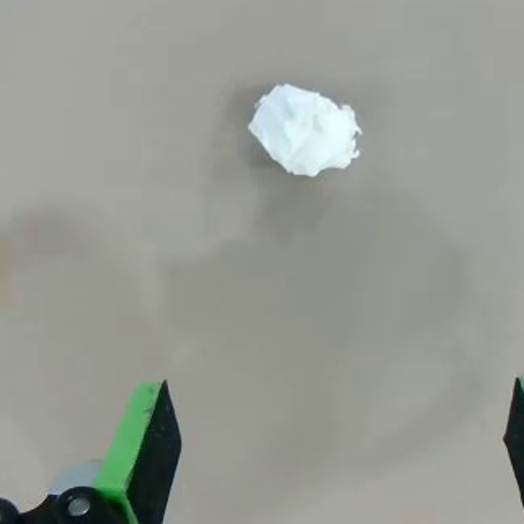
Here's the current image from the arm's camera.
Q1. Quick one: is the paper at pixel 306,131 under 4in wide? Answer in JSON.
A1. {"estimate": true}

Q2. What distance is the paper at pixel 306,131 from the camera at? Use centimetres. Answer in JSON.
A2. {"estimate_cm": 27.7}

